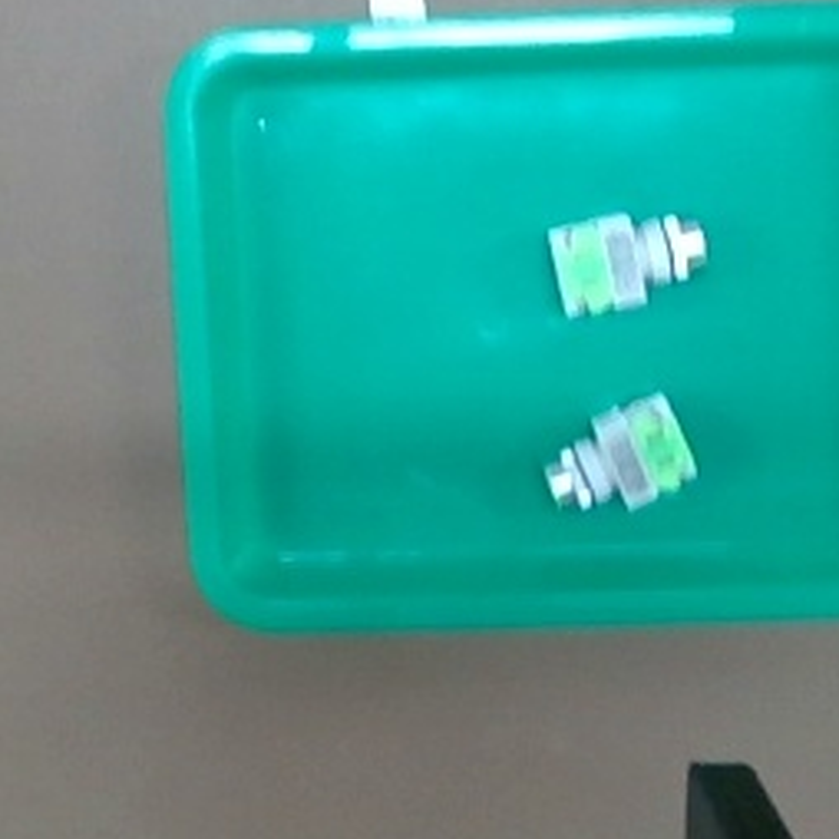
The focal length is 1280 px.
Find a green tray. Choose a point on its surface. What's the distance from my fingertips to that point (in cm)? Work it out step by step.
Where the fingertips would meet: pixel (313, 789), depth ≈ 16.4 cm
Green tray: pixel (388, 374), depth ≈ 58.0 cm
Forward = object depth - fingertip depth = 58.0 - 16.4 = 41.6 cm
Right of the fingertips ≈ 0.8 cm
Down from the fingertips ≈ -3.1 cm
Distance = √(forward² + right² + down²) = √(41.6² + 0.8² + (-3.1)²) = 41.7 cm
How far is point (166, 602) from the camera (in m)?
0.596
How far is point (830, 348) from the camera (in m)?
0.572
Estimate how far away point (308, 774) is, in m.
0.602
